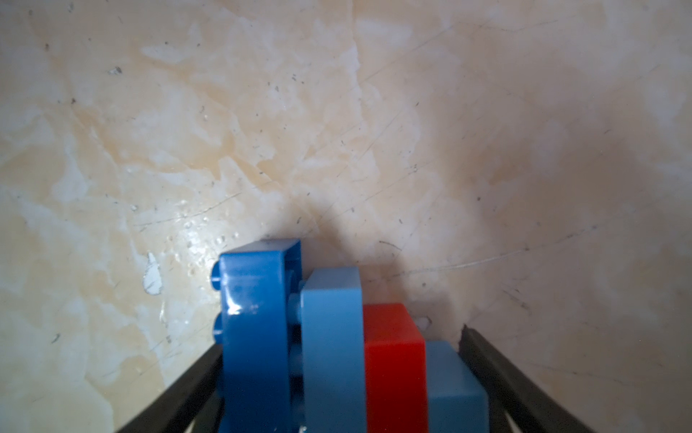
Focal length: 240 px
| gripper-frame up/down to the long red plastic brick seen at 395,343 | Up by 24 mm |
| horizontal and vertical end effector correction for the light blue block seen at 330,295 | Left by 6 mm, up by 36 mm |
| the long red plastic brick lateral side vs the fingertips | Right |
